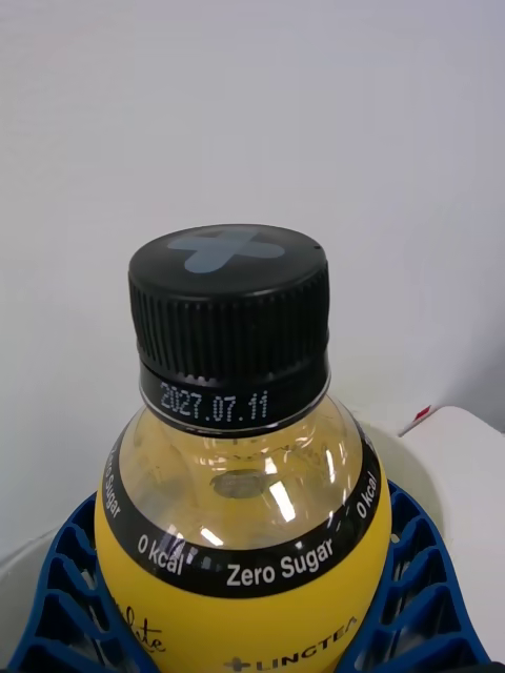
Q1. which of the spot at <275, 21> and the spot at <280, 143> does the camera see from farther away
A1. The spot at <280, 143>.

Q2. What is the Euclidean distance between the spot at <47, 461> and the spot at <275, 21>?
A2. About 0.323 m.

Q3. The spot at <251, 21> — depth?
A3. About 0.230 m.

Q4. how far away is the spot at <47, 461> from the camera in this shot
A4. About 0.298 m.

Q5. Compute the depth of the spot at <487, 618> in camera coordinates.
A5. About 0.495 m.

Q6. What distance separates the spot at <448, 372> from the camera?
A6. About 0.710 m.

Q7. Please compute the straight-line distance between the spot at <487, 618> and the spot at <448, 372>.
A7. About 0.357 m.

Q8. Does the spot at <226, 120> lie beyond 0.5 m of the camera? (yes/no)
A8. No.

